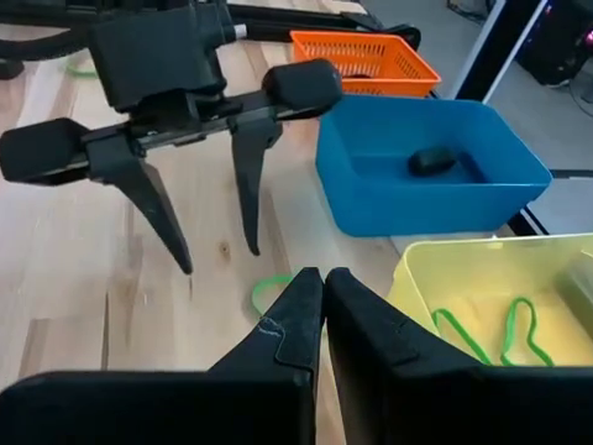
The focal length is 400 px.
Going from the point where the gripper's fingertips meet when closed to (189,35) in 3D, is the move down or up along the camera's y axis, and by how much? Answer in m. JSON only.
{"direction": "up", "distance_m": 0.096}

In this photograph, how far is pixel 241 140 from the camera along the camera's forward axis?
0.738ft

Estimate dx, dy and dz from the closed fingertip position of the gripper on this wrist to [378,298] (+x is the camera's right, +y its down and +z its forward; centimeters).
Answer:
(0.8, -0.1, -2.5)

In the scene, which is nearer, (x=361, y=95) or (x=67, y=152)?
(x=67, y=152)

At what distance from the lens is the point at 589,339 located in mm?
312

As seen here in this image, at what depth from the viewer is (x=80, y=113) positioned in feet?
1.27

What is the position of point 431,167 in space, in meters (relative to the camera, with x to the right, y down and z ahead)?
(0.138, -0.056, 0.410)

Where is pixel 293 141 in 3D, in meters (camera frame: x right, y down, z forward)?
(-0.003, -0.085, 0.419)

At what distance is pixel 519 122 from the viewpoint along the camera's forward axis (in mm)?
2364

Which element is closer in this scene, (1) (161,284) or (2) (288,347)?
(2) (288,347)

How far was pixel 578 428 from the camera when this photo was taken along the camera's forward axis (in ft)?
0.12

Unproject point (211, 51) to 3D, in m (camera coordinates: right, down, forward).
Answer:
(-0.038, -0.076, 0.176)

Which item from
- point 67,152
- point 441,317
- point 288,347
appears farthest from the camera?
point 441,317

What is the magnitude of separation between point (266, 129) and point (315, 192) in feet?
0.51

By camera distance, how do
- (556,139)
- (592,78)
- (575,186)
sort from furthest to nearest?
(592,78) > (556,139) > (575,186)

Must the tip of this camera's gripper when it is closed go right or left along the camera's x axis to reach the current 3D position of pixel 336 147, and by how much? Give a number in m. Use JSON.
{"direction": "right", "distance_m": 0.024}

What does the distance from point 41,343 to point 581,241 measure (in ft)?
1.23

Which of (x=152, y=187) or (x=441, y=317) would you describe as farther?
(x=441, y=317)

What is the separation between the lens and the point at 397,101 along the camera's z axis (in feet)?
1.27

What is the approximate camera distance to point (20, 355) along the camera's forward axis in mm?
231

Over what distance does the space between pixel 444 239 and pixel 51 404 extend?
362 mm

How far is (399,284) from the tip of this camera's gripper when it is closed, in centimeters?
15.8

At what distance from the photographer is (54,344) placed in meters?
0.24

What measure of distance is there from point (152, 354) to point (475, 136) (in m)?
0.37

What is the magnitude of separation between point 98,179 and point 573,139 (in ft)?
9.12

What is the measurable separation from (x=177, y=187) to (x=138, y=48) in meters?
0.19

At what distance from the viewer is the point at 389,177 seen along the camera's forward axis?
409 mm
